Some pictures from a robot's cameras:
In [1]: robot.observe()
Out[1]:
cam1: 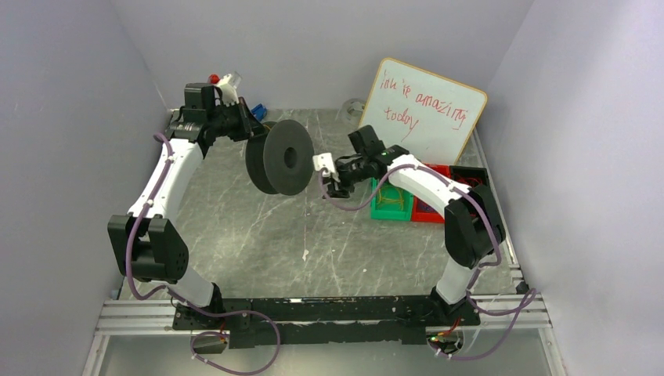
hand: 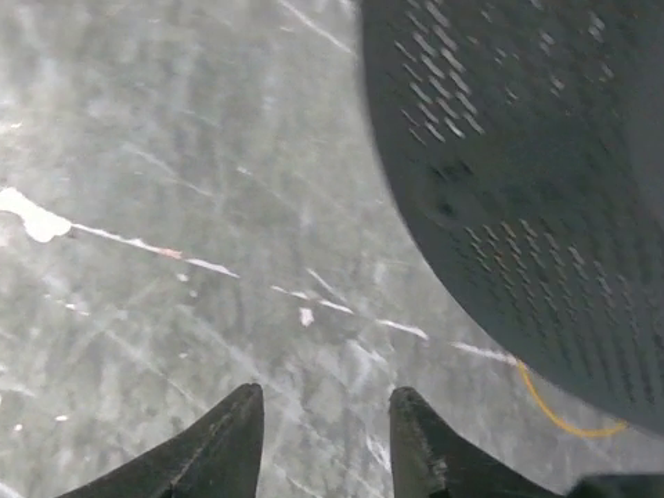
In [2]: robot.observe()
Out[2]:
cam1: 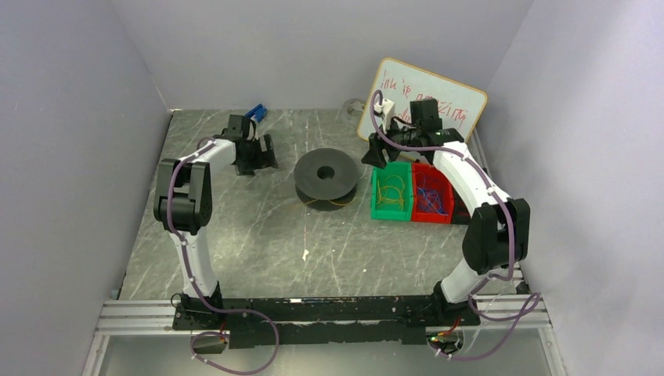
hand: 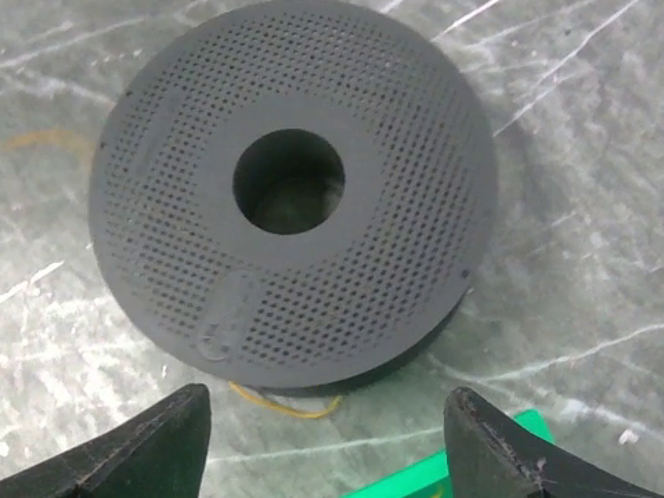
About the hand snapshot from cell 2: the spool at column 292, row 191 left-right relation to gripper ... Left
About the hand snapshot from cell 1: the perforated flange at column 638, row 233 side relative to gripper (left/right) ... Right
